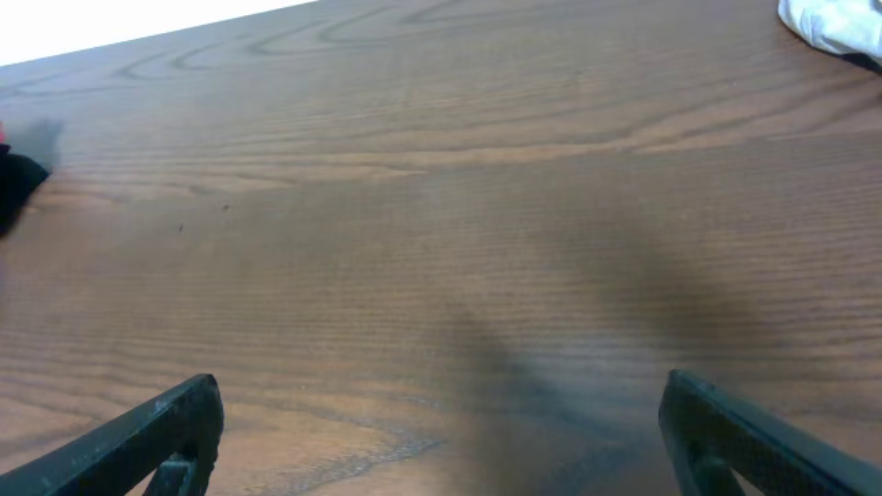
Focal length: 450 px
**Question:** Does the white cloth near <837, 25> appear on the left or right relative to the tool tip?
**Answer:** right

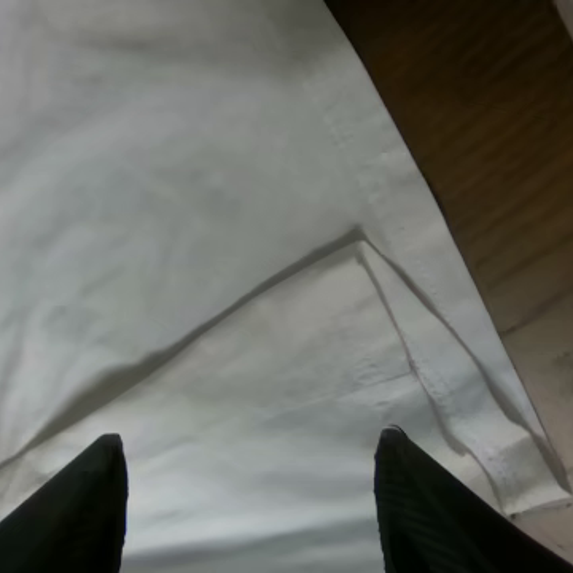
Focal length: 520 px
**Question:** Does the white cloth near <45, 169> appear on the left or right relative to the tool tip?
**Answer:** left

